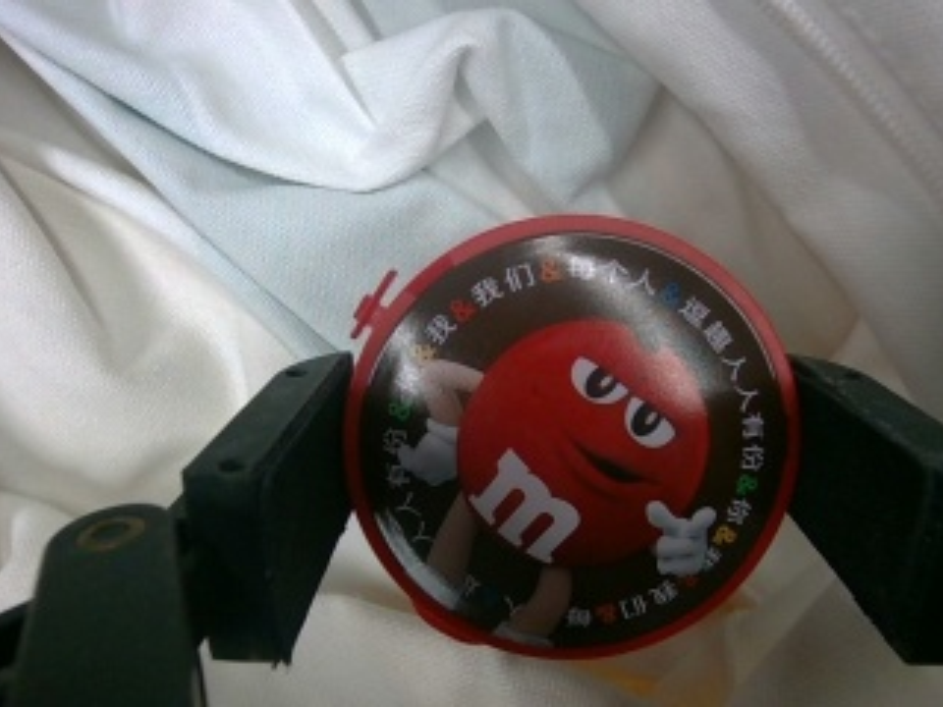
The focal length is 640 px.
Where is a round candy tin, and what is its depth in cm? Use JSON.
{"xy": [573, 437], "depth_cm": 7.6}
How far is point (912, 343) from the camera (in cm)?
10.2
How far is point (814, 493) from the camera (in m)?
0.082
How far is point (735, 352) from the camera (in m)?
0.076
